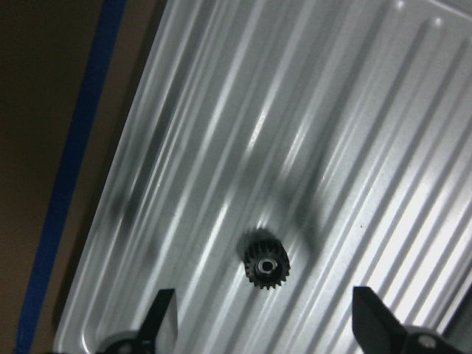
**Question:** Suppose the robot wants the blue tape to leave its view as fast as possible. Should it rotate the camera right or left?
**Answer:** Right.

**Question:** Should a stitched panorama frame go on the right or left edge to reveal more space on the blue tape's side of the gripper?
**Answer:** Left.

